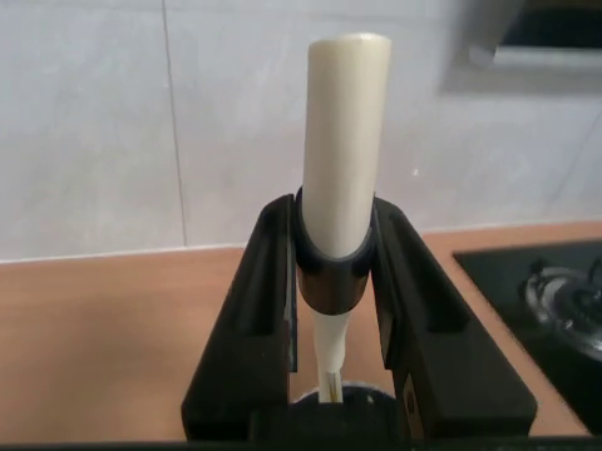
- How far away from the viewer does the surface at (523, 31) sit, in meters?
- about 0.546 m
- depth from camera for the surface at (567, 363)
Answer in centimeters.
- about 54.3 cm
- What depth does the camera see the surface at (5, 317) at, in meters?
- about 0.556 m
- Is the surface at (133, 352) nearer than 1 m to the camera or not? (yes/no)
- yes
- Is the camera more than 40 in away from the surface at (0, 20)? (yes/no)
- no
